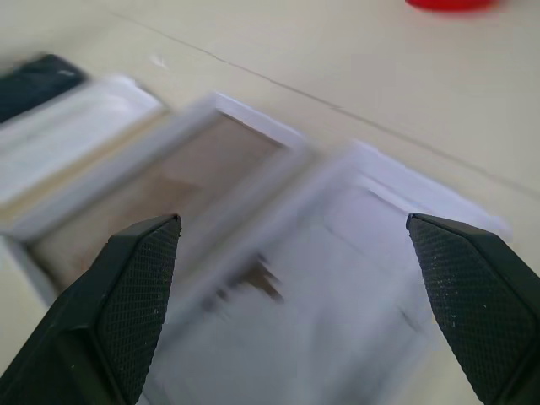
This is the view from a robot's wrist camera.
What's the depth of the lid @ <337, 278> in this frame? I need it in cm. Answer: Roughly 17.2 cm.
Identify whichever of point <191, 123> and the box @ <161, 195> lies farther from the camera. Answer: Point <191, 123>, I'd say.
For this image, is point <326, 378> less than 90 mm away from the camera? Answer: no
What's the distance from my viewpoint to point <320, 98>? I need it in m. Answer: Approximately 0.279 m.
